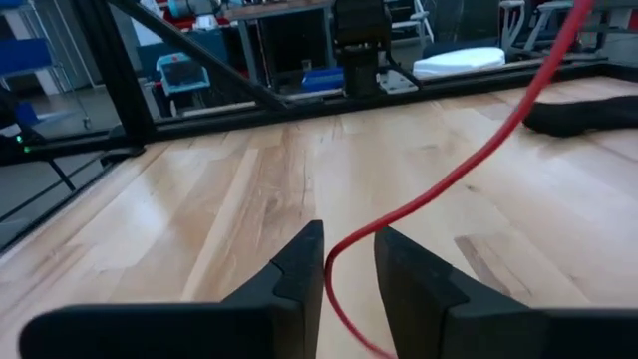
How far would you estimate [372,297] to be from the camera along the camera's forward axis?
17.9 centimetres

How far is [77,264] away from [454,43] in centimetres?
276.8

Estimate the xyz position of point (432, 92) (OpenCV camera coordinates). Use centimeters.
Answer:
(17.1, -13.6, 49.4)

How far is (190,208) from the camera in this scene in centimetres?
30.0

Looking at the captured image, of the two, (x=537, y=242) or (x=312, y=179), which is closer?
(x=537, y=242)

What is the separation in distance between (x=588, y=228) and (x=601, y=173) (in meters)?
0.085

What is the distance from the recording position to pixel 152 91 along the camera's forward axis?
7.136 ft

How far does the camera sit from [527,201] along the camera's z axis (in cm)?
23.6

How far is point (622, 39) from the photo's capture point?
281.1cm

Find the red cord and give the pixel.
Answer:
(450,175)

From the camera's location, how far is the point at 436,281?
0.067 m

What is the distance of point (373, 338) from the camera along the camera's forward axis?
15.7cm

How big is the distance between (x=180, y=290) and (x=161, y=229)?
0.089m

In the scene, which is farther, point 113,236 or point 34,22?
point 34,22

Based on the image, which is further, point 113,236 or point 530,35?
point 530,35

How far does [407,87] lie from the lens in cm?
49.8

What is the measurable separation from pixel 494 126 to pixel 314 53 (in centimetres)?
284.2

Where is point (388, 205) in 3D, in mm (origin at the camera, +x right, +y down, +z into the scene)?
(54, 20, 258)
